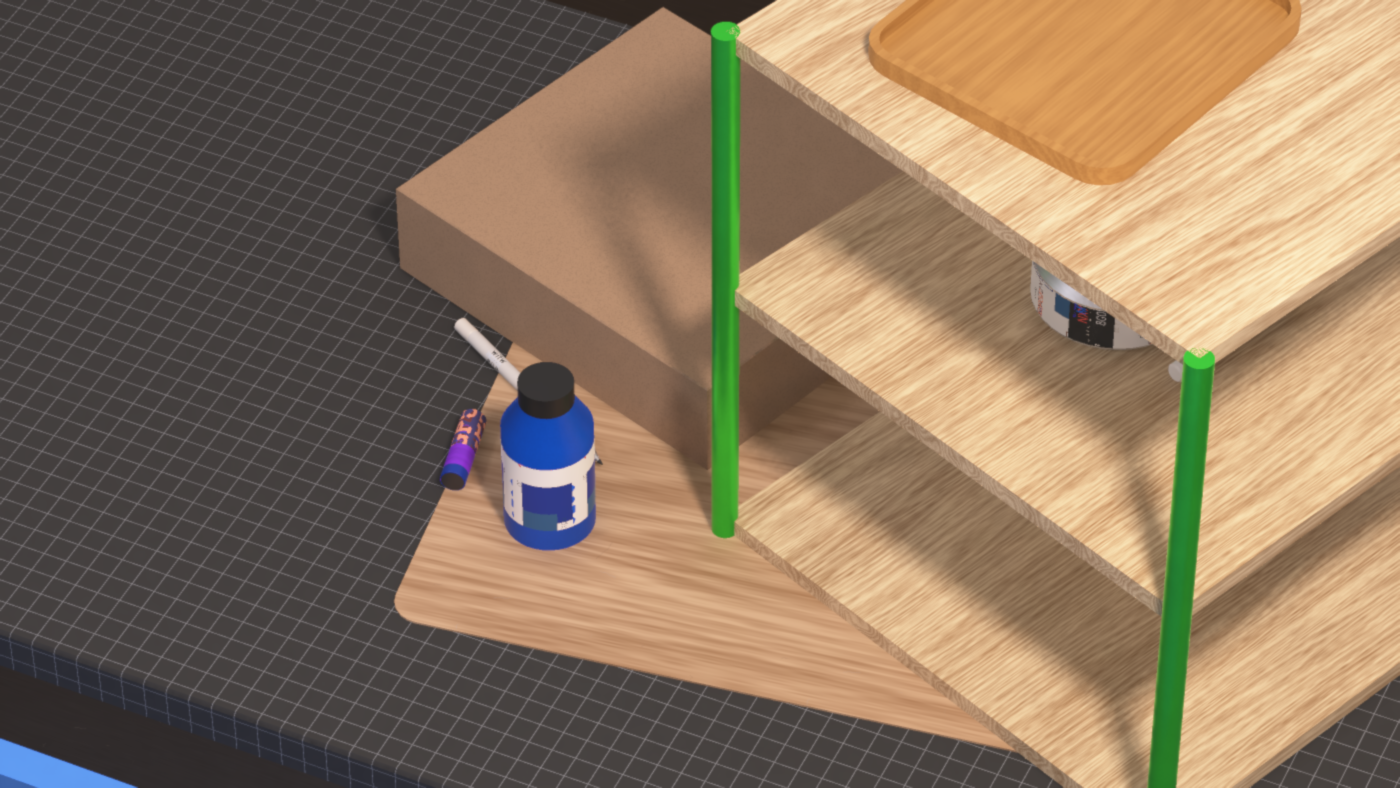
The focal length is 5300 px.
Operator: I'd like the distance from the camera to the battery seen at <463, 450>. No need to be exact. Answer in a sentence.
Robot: Judging by eye, the battery seen at <463, 450> is 2.9 m from the camera.
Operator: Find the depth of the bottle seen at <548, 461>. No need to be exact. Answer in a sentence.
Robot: The picture puts the bottle seen at <548, 461> at a depth of 2.8 m.
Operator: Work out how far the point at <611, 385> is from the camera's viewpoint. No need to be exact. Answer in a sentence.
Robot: Judging by eye, the point at <611, 385> is 2.9 m from the camera.
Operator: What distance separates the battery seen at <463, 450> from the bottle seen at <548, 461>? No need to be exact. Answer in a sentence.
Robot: The distance from the battery seen at <463, 450> to the bottle seen at <548, 461> is 0.1 m.
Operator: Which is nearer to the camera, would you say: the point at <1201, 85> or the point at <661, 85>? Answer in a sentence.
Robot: Measured from the camera, the closer of the point at <1201, 85> and the point at <661, 85> is the point at <1201, 85>.
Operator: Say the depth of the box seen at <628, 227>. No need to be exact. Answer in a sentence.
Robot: From the viewpoint of this photo, the box seen at <628, 227> is 2.9 m away.
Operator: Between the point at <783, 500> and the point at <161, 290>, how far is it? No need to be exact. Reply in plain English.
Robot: Straight-line distance, the point at <161, 290> to the point at <783, 500>: 0.4 m.
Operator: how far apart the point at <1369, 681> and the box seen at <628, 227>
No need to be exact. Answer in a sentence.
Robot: The distance of the point at <1369, 681> from the box seen at <628, 227> is about 0.5 m.
